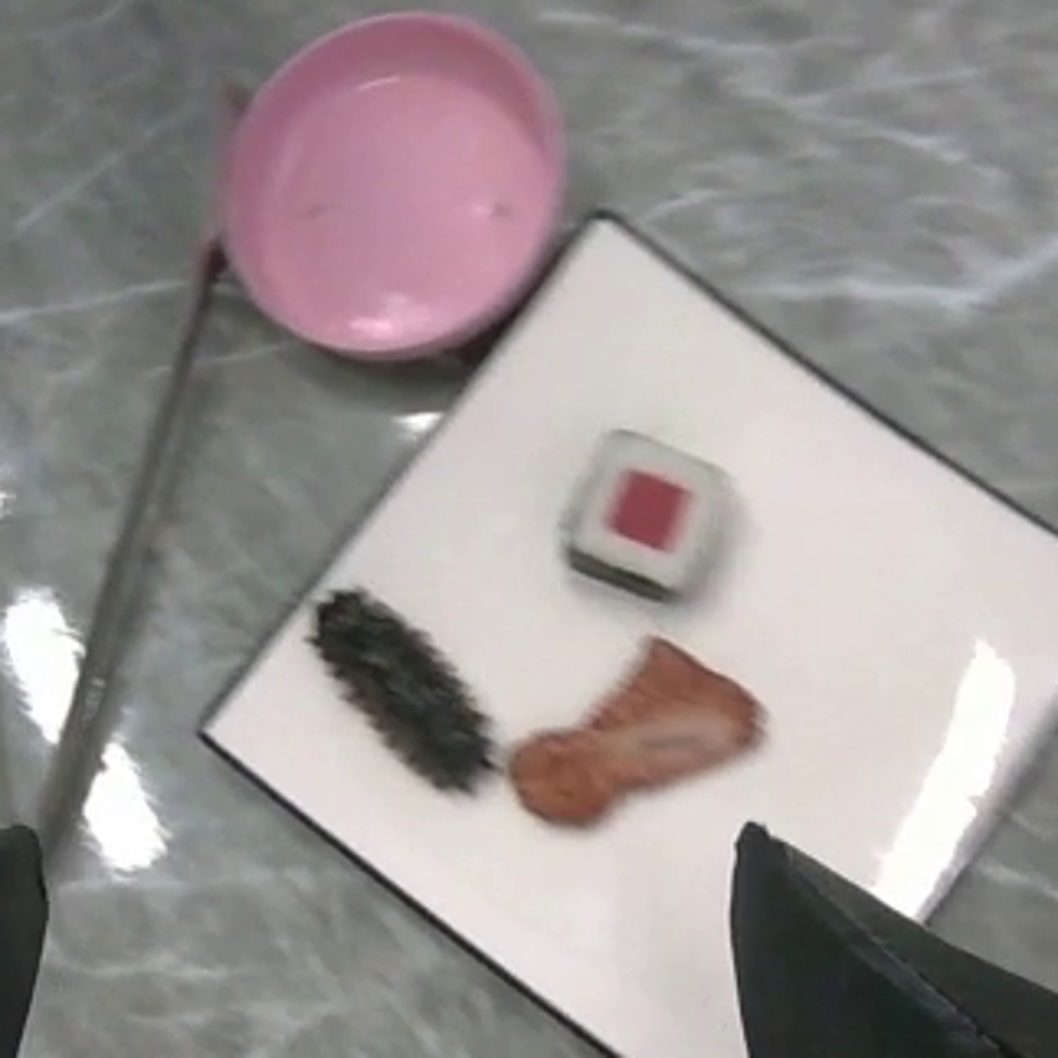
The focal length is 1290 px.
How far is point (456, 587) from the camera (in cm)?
41.7
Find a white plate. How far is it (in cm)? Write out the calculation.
Position in the image: (912, 630)
Endpoints: (403, 475), (951, 875)
Apparent size = sqrt((951 - 403)^2 + (875 - 475)^2) = 678 px
Physical size ≈ 21.3 cm
Distance from the camera = focal length * physical size / apparent size = 1290 * 21.3 / 678 = 40.5 cm
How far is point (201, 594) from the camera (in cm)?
43.3
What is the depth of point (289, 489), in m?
0.43
